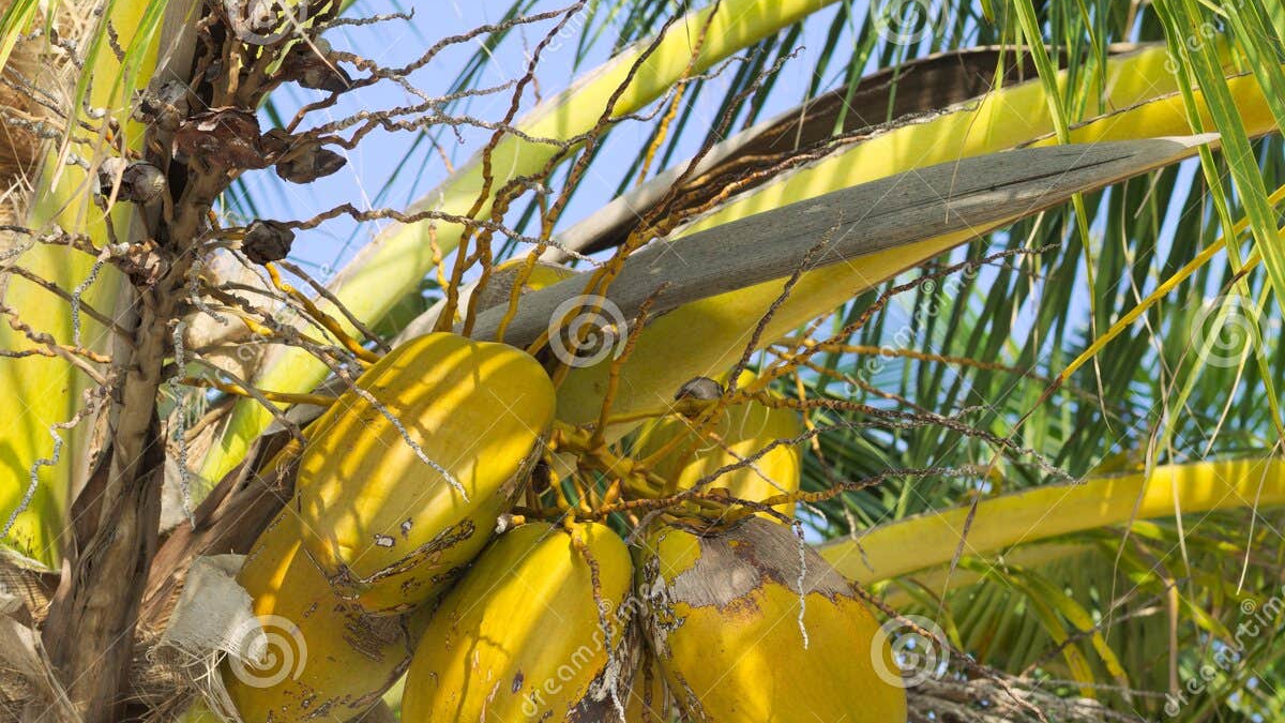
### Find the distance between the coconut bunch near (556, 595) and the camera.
About 1.72 meters.

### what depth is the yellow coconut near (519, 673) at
About 1.70 meters.

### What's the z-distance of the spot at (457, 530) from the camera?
About 1.71 meters.

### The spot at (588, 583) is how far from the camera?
About 1.72 meters.

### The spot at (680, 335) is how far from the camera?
About 1.86 meters.

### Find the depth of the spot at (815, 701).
About 1.75 meters.

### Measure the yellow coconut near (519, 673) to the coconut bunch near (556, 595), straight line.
About 0.06 meters.

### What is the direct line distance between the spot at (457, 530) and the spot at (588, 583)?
About 0.10 meters.

